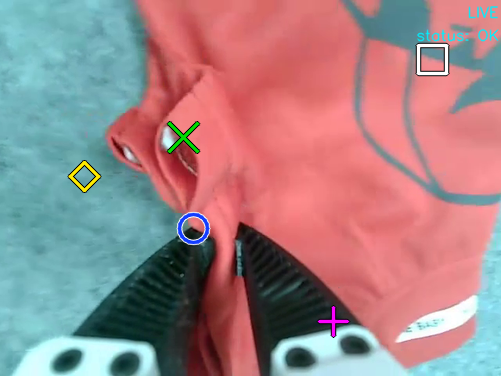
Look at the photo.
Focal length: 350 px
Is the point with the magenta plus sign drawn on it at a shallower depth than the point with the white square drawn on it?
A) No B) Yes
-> B
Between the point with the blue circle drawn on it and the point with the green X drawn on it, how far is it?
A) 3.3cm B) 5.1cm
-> A
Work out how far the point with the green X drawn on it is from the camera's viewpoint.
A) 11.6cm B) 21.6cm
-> A
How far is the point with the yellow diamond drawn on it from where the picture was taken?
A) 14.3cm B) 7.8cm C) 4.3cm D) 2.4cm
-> A
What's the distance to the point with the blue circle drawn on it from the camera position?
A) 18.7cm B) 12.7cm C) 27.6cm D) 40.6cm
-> B
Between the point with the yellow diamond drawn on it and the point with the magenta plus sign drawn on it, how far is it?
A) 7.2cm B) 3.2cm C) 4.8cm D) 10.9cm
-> D
